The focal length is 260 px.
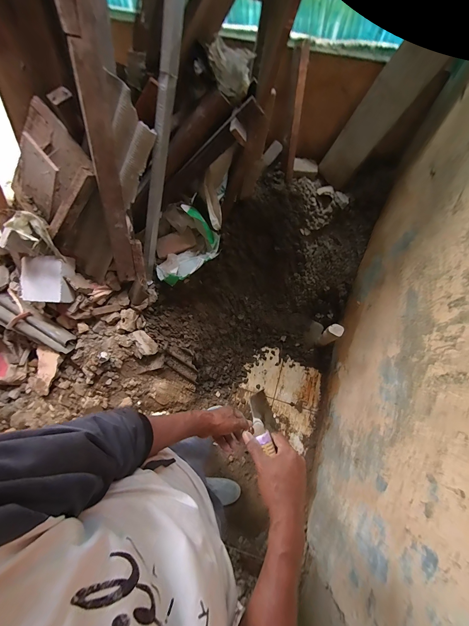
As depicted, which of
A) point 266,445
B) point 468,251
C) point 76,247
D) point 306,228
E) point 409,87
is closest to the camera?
point 266,445

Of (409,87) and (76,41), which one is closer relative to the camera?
(76,41)

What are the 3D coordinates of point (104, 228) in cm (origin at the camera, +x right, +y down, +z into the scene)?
(-49.3, -31.9, 99.3)

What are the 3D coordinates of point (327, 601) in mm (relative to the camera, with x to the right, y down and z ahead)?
(293, 906, 825)

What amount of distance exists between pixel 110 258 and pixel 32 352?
0.697 meters

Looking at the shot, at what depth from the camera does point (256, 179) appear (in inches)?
45.39

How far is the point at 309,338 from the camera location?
146.2 centimetres

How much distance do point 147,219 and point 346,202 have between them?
33.63 inches

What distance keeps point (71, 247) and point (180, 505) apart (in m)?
1.137

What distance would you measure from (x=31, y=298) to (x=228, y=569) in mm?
1237

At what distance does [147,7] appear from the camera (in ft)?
2.368

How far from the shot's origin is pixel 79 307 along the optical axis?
114.4 cm

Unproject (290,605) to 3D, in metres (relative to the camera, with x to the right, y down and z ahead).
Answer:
(0.073, 0.380, 0.342)

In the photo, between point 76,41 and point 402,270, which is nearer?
point 76,41

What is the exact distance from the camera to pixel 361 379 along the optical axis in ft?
3.196

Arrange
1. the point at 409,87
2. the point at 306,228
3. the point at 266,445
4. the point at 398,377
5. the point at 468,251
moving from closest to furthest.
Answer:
the point at 266,445, the point at 468,251, the point at 398,377, the point at 409,87, the point at 306,228

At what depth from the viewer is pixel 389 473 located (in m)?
0.674

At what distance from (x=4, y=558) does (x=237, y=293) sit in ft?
3.901

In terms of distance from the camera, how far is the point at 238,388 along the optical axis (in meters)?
1.371

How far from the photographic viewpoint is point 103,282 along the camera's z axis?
116.2 centimetres

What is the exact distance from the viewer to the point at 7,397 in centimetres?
134.7

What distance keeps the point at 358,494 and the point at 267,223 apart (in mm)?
1043

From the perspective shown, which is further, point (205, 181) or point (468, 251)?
point (205, 181)
